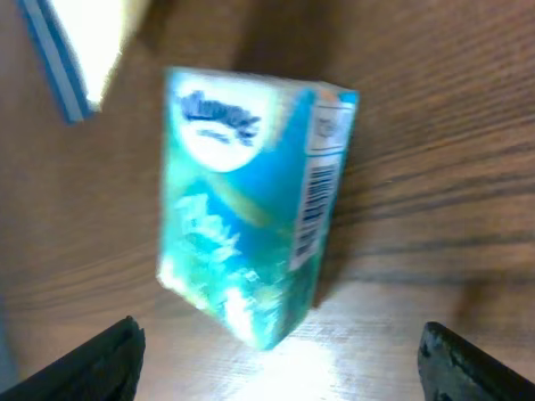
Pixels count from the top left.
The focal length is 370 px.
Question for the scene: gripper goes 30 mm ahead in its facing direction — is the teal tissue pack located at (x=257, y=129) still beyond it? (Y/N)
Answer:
N.
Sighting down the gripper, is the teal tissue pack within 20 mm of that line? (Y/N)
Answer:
N.
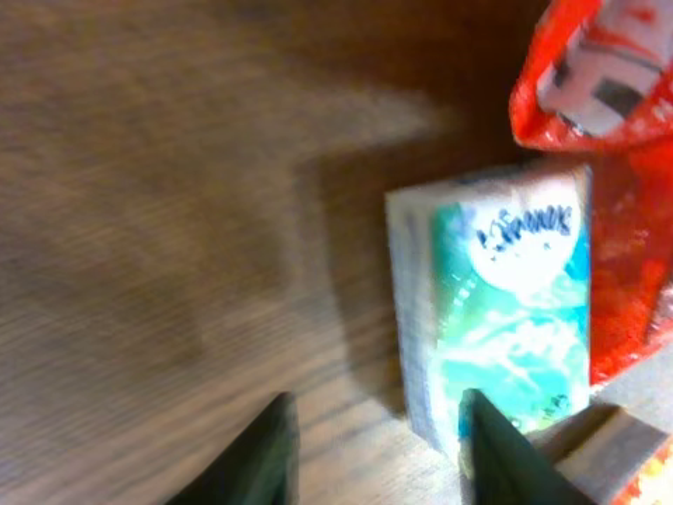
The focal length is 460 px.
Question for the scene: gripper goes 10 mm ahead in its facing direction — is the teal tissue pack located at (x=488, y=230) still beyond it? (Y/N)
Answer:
Y.
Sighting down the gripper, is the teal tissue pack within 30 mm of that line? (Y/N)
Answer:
N.
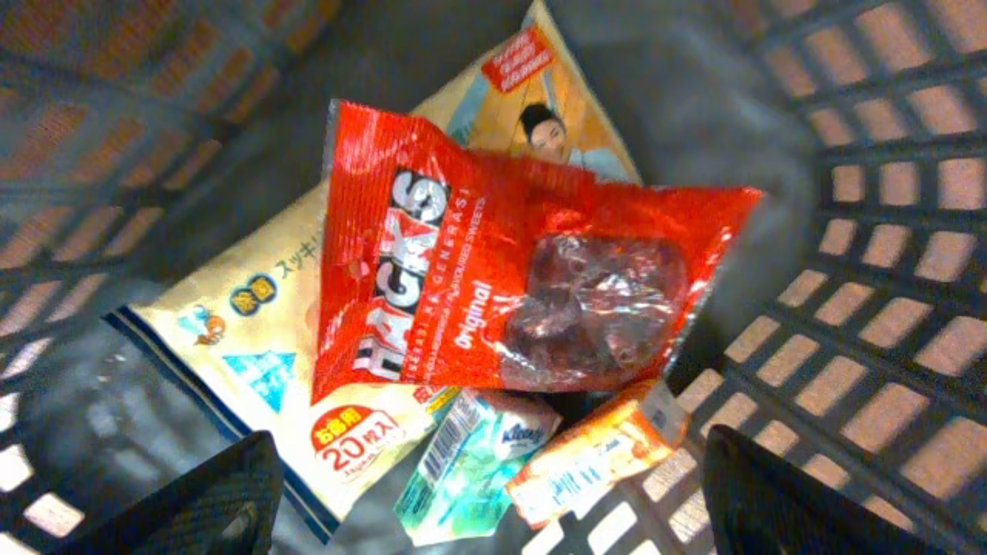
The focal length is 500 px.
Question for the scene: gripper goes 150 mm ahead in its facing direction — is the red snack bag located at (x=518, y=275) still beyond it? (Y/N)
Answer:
N.
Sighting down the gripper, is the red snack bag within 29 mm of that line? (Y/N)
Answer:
Y.
